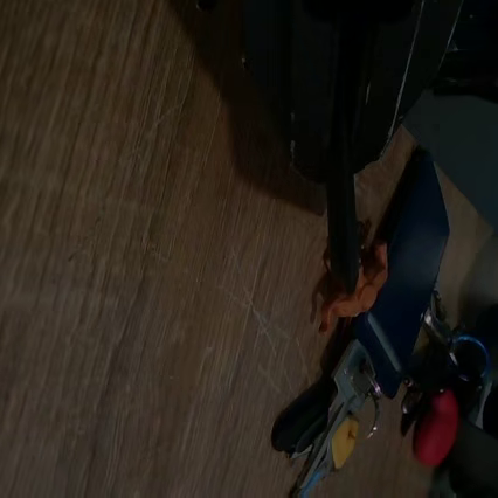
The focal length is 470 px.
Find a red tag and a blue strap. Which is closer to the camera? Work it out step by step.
Red tag: pixel (436, 426), depth ~ 27.4 cm
Blue strap: pixel (413, 246), depth ~ 21.9 cm
Depths: 21.9 < 27.4
Closer to the camera: blue strap
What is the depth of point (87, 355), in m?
0.093
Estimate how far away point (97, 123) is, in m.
0.088
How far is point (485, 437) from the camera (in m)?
0.295
